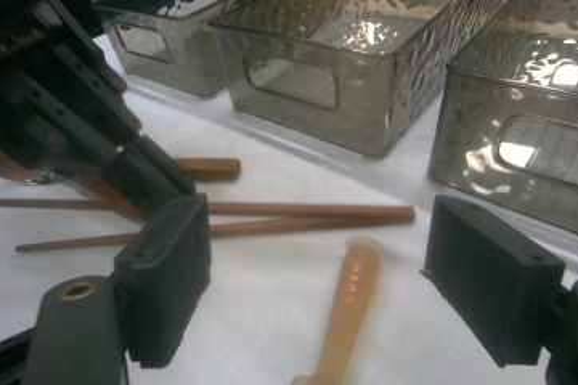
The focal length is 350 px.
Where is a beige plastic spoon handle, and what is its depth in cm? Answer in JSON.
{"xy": [357, 273], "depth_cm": 17.7}
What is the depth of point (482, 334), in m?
0.078
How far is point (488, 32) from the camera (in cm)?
20.6
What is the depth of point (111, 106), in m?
0.173
